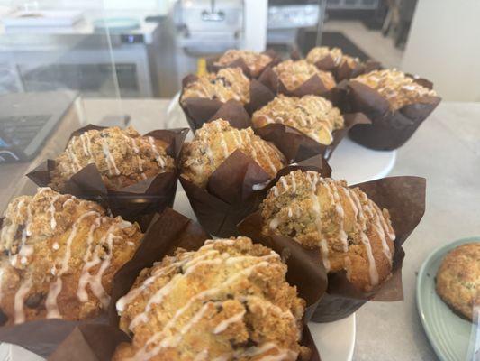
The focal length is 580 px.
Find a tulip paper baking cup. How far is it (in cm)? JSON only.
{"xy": [338, 283], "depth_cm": 31.9}
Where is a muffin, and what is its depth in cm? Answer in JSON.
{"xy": [332, 225], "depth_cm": 33.3}
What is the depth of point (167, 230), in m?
0.33
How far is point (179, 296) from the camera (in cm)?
28.0
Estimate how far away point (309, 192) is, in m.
0.34
